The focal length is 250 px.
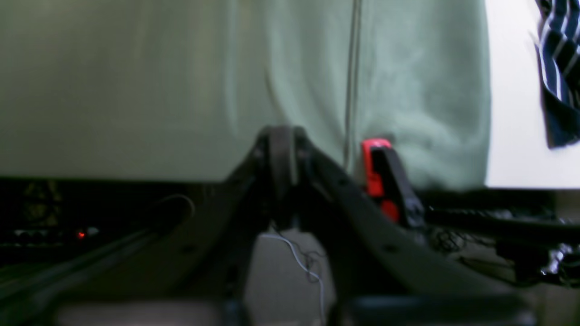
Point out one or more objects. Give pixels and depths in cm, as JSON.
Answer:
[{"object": "striped cloth", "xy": [558, 67], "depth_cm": 33.9}, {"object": "table", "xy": [136, 90], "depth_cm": 21.0}]

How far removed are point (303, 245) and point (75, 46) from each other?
2.941 ft

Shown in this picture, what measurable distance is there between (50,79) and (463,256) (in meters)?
1.183

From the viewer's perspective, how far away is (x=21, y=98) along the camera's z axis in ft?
0.617

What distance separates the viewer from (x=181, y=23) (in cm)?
22.3

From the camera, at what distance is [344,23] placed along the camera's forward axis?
0.872 ft

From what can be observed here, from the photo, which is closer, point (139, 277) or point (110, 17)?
point (139, 277)

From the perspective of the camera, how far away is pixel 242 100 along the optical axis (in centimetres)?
23.3

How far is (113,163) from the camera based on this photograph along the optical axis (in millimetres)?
202

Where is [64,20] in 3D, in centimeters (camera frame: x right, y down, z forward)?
(-18.6, -11.8, 20.1)

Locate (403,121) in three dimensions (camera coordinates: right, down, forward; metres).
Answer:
(0.122, -0.045, 0.267)

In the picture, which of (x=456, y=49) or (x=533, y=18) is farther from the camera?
(x=533, y=18)

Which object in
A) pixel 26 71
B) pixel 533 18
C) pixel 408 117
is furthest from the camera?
pixel 533 18

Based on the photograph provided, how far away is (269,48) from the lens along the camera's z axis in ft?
0.796

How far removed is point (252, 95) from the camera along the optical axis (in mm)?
236

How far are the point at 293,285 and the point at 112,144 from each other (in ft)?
2.918

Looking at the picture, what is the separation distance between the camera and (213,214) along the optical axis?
6.9cm

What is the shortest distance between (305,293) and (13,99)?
0.972m
